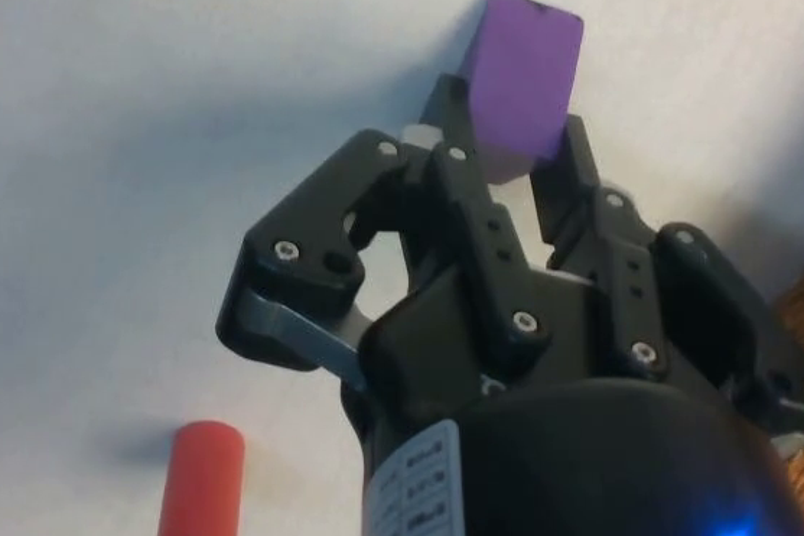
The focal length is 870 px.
(1) If this photo were flipped left-to-right, would the red cylinder at pixel (201, 509) appear to the left or right of the purple block at pixel (521, 58)?
Options: right | left
Solution: right
(2) After a left-right flip of the image, is the purple block at pixel (521, 58) to the right or left of the red cylinder at pixel (201, 509)?
Options: left | right
Solution: left
